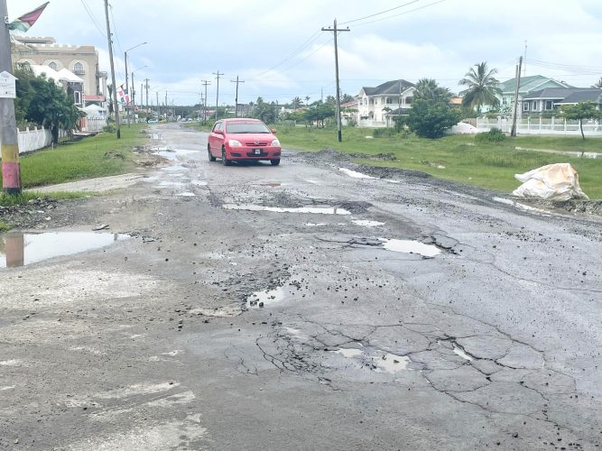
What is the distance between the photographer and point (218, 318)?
6.29 metres

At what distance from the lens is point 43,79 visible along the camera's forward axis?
45.0 m

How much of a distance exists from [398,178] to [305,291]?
521 inches

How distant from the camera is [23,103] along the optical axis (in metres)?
40.8

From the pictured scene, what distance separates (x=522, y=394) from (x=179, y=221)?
311 inches

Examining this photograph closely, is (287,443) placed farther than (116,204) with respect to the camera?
No

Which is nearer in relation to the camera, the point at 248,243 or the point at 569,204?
the point at 248,243

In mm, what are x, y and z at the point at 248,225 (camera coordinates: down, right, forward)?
(8, -876, 11188)

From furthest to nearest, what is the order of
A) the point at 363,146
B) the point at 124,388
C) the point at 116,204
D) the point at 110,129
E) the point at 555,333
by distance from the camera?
the point at 110,129 > the point at 363,146 > the point at 116,204 > the point at 555,333 > the point at 124,388

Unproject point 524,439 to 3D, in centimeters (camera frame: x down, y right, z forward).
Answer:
(129, 134, 401)

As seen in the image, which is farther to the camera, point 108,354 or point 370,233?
point 370,233

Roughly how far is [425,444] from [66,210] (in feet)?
34.0

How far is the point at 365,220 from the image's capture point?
39.0 feet

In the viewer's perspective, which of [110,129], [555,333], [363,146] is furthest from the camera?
[110,129]

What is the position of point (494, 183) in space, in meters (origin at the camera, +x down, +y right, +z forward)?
(-1.23, 5.65, 19.55)

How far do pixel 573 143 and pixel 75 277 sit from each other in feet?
156

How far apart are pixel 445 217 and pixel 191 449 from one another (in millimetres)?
9292

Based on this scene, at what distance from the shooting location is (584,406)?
4.47 metres

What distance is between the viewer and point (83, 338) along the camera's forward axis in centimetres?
570

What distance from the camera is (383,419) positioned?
4238 mm

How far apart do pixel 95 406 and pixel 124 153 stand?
2396 cm

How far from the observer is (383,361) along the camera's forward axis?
529 cm

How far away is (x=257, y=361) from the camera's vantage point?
5.23 meters
